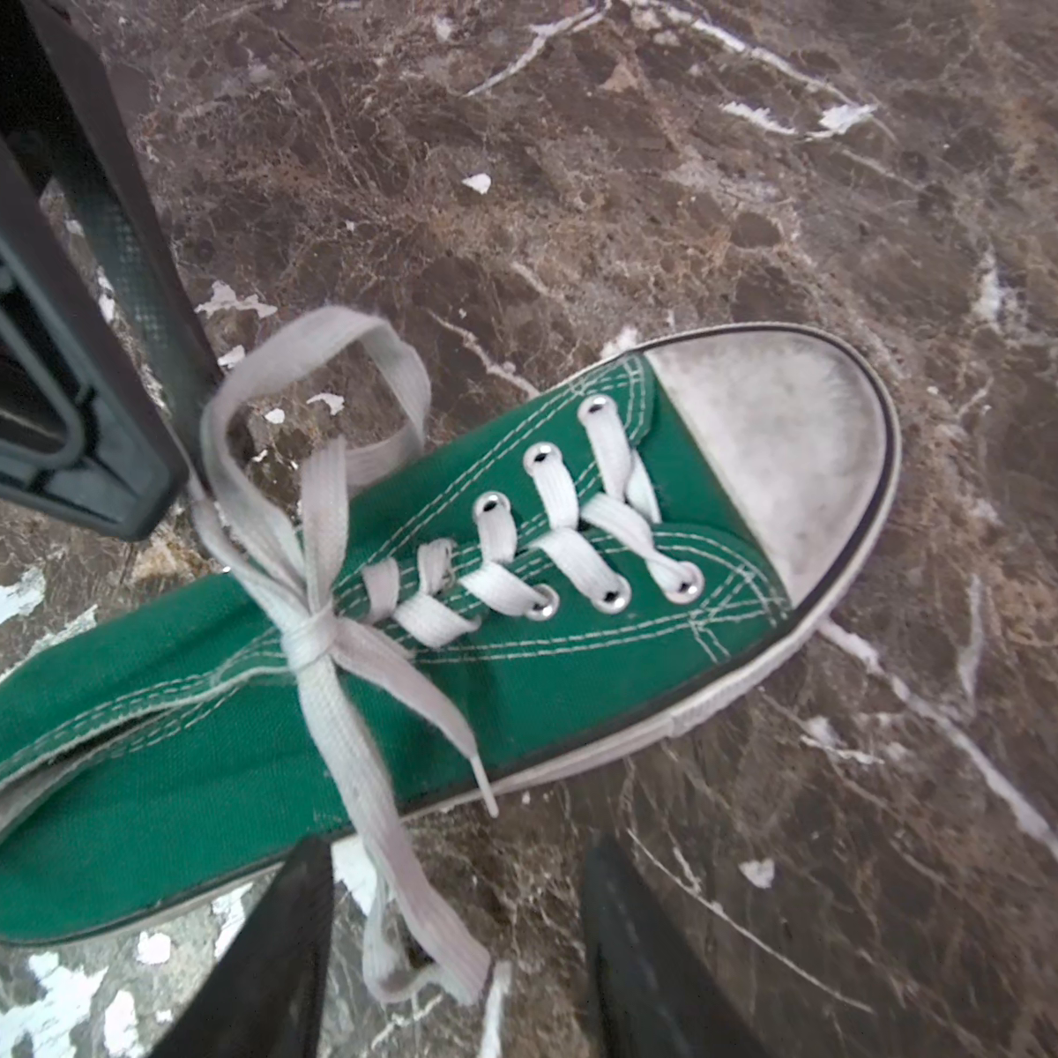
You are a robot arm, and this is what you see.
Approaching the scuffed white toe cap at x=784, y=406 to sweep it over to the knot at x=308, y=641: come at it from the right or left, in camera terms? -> right
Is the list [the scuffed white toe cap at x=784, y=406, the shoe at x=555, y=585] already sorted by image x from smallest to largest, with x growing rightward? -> no
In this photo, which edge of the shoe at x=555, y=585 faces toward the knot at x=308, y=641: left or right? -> left
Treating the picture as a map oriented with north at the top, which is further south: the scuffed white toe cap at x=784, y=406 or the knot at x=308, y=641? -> the knot
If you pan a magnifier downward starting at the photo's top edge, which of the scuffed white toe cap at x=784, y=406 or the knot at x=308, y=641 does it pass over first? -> the scuffed white toe cap
